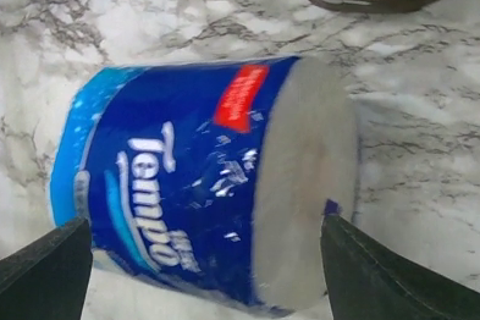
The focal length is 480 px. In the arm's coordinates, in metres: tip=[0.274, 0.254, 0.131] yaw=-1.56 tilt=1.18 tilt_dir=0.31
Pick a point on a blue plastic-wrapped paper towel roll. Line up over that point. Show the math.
Blue plastic-wrapped paper towel roll: at (205, 169)
Spot straight below the gripper: (232, 231)
Gap right in the image ≈ -0.008 m
Gap up in the image ≈ 0.021 m
Image right, in the arm's axes = (cos(yaw), sin(yaw)) = (cos(-1.56), sin(-1.56)) = (0.011, -1.000)
Image up, in the arm's axes = (-sin(yaw), cos(yaw)) = (1.000, 0.011)
Move = gap right × image right + gap up × image up = -0.008 × (0.011, -1.000) + 0.021 × (1.000, 0.011) = (0.021, 0.008) m
Target = tip + move = (0.274, 0.254) + (0.021, 0.008) = (0.295, 0.262) m
Length of the move = √(0.021² + 0.008²) = 0.022 m
Lined up already (within 0.02 m)? 0.022 ≥ 0.02, so no
